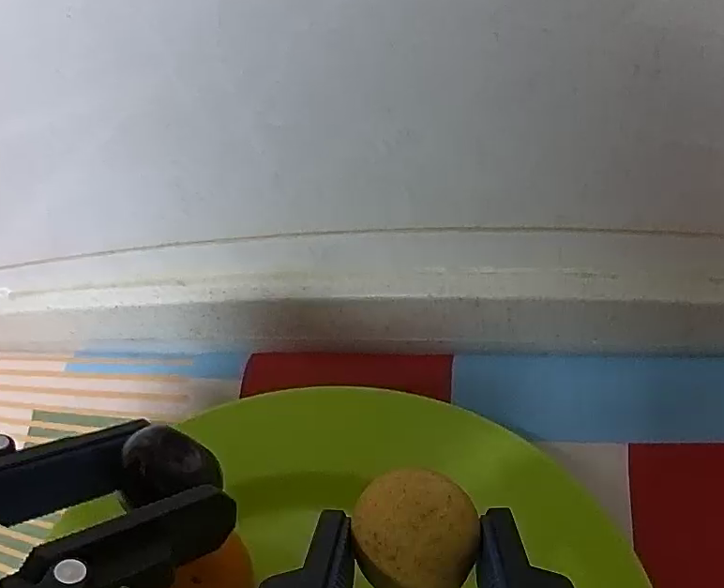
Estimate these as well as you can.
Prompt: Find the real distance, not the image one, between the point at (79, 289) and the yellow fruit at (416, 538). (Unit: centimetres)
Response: 23

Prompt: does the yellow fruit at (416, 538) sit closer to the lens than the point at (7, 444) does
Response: yep

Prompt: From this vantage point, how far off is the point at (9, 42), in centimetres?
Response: 19

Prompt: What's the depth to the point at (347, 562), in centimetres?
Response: 10

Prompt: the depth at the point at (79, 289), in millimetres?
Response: 265

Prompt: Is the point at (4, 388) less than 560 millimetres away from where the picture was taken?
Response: yep

